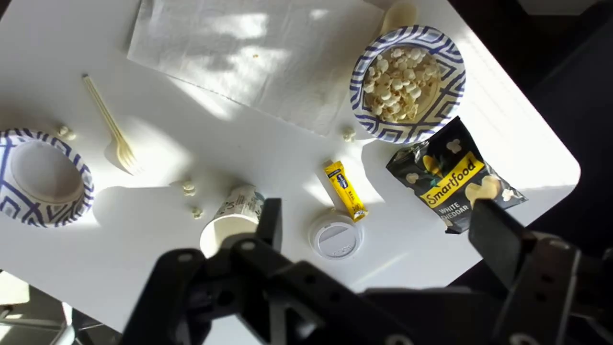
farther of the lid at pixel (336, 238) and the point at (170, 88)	lid at pixel (336, 238)
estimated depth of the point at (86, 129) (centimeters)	49.3
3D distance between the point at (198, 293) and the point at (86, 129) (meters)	0.491
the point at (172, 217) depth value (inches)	21.9
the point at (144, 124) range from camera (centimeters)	49.4
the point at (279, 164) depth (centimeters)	52.5
